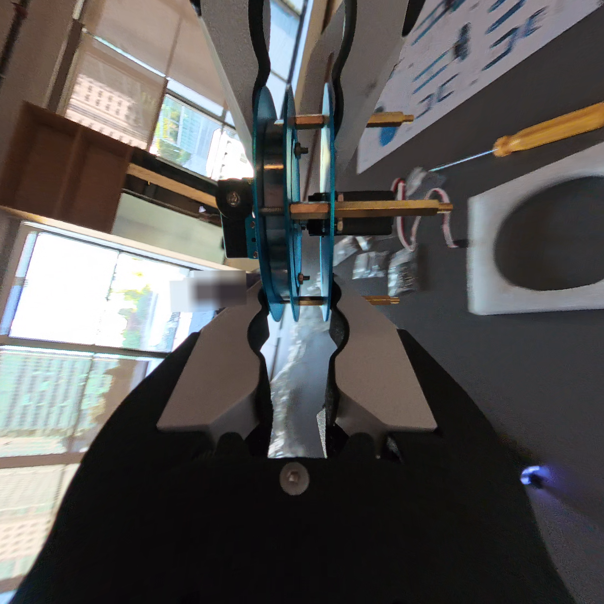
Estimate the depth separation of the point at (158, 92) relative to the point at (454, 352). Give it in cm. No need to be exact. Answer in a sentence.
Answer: The point at (158, 92) is more remote from the camera than the point at (454, 352) by 280 cm.
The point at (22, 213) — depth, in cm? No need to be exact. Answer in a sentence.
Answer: From the lens, the point at (22, 213) is about 219 cm away.
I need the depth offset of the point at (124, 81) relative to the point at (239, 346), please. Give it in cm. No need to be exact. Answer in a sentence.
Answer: Relative to the camera, the point at (124, 81) is deeper than the point at (239, 346) by 279 cm.
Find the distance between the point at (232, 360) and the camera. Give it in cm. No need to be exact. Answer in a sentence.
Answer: The distance between the camera and the point at (232, 360) comes out to 8 cm.
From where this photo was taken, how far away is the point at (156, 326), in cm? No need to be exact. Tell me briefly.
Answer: The scene depth at the point at (156, 326) is 323 cm.
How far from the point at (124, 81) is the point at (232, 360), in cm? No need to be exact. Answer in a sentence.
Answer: The direct distance between the point at (232, 360) and the point at (124, 81) works out to 426 cm.
